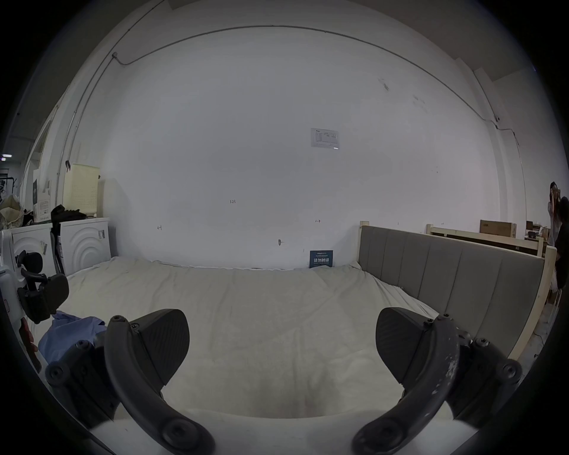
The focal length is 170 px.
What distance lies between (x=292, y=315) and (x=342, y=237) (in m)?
0.819

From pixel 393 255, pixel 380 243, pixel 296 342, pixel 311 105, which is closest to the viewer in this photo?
pixel 296 342

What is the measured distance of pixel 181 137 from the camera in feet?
3.536

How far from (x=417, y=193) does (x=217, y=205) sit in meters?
1.746

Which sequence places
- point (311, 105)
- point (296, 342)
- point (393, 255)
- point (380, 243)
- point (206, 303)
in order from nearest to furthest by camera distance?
point (296, 342) < point (206, 303) < point (393, 255) < point (380, 243) < point (311, 105)

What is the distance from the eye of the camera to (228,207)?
1155mm

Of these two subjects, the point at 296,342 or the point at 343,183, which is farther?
the point at 343,183

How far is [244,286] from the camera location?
0.807 m

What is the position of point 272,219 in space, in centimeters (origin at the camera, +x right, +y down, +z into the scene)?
(-8.6, -5.7, 118.2)

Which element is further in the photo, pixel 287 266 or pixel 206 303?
pixel 287 266

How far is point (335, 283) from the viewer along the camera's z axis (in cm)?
83.7

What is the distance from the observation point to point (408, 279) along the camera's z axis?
594 mm

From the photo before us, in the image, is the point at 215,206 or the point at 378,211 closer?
the point at 215,206

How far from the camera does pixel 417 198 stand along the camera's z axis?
1.245m

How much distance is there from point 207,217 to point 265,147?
2.186ft

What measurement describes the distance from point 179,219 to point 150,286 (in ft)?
2.050

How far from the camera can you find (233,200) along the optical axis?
1154mm

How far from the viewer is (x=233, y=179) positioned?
1.142 m

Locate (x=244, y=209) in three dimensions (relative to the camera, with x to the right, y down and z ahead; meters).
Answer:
(-0.285, -0.132, 1.164)

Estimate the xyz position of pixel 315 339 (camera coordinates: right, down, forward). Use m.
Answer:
(0.093, 0.334, 0.430)

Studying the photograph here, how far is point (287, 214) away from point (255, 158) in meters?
0.471

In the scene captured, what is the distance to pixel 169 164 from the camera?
1093mm

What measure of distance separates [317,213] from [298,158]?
42.9 cm
